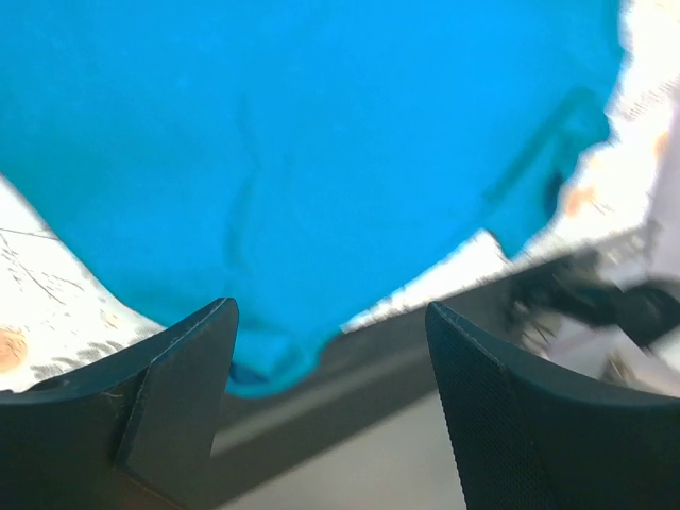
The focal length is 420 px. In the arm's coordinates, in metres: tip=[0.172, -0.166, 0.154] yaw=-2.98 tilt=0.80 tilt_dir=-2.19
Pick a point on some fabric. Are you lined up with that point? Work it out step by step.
Fabric: pixel (256, 153)
Spot straight below the gripper: (199, 226)
Error right in the image ≈ 0.040 m
Error up in the image ≈ 0.041 m
Image right, in the arm's axes = (cos(yaw), sin(yaw)) = (cos(-2.98), sin(-2.98)) = (-0.987, -0.161)
Image up, in the arm's axes = (-sin(yaw), cos(yaw)) = (0.161, -0.987)
Move = error right × image right + error up × image up = 0.040 × (-0.987, -0.161) + 0.041 × (0.161, -0.987) = (-0.033, -0.047) m
Goal = tip + move = (0.172, -0.166) + (-0.033, -0.047) = (0.139, -0.213) m
Length of the move = √((-0.033)² + (-0.047)²) = 0.057 m
Lined up (within 0.02 m)? 0.057 ≥ 0.02, so no
